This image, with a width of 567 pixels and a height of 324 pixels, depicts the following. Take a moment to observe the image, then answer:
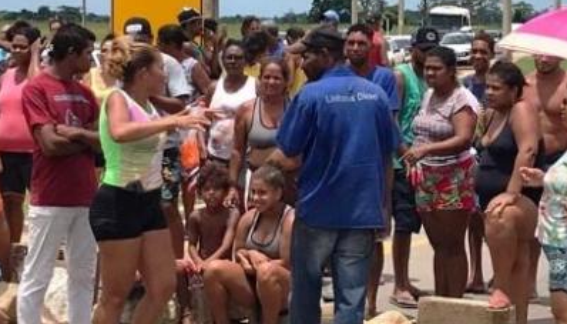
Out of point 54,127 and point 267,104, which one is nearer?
point 54,127

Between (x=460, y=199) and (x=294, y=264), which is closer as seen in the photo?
(x=294, y=264)

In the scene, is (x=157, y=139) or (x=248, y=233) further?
(x=248, y=233)

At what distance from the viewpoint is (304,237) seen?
6.79m

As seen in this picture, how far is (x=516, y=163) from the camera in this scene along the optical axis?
292 inches

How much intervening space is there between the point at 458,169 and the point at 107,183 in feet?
8.70

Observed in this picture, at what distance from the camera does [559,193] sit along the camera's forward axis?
20.6 ft

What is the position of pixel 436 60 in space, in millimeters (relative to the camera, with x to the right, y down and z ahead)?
(943, -623, 8335)

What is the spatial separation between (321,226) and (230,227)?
5.17ft

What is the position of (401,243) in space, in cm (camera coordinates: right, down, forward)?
(80, 55, 917)

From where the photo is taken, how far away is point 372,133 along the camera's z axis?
6.68 meters

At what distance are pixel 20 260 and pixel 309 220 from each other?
12.0 ft

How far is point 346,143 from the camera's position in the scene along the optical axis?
663 cm

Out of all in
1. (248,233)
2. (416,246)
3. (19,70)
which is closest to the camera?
(248,233)

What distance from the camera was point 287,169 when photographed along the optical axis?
7341mm

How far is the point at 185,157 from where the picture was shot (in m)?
9.77

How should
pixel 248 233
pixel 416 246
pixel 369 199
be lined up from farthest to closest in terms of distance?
1. pixel 416 246
2. pixel 248 233
3. pixel 369 199

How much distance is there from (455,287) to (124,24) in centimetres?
331

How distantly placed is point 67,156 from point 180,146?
2378 mm

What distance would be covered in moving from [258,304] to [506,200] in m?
1.63

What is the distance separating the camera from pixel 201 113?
6.57 m

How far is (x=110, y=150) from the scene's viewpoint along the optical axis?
6725 millimetres

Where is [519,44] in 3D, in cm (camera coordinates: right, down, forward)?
(129, -64, 738)
